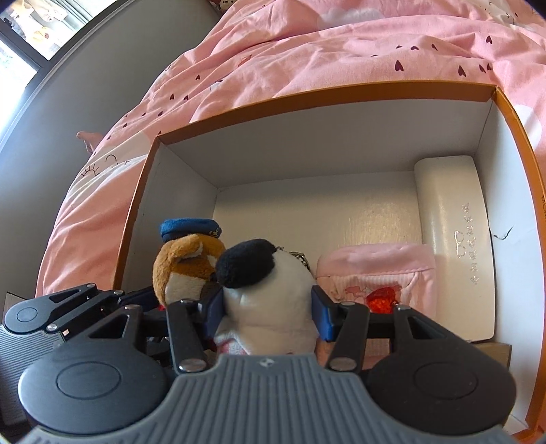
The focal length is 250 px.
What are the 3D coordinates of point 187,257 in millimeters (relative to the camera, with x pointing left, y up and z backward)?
(53, -18, -160)

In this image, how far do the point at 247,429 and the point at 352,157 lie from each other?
226 mm

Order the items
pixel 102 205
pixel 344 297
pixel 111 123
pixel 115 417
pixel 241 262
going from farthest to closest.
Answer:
1. pixel 111 123
2. pixel 102 205
3. pixel 344 297
4. pixel 241 262
5. pixel 115 417

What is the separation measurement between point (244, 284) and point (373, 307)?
0.088 m

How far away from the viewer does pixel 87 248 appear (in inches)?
10.67

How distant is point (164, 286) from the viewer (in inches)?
6.05

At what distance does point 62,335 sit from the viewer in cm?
10.6

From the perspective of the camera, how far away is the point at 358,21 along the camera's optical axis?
1.086 feet

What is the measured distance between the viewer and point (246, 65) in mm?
344

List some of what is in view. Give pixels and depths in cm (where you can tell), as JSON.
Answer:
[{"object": "pink pouch", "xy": [379, 273], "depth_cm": 15.6}, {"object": "box", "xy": [318, 94], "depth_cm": 15.8}, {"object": "black ear", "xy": [245, 264], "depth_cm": 13.0}, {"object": "cream glasses case", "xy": [450, 231]}, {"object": "brown plush dog", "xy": [185, 266], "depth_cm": 16.0}]

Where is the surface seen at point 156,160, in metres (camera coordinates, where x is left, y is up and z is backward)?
(0.105, 0.065, -0.219)

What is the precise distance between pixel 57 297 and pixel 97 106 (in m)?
1.337

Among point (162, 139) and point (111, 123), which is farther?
point (111, 123)

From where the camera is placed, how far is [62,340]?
0.103m

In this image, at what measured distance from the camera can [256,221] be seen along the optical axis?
271 mm

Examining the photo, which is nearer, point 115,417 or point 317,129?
point 115,417

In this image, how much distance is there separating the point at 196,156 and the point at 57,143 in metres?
1.192

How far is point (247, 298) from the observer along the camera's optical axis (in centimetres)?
12.5
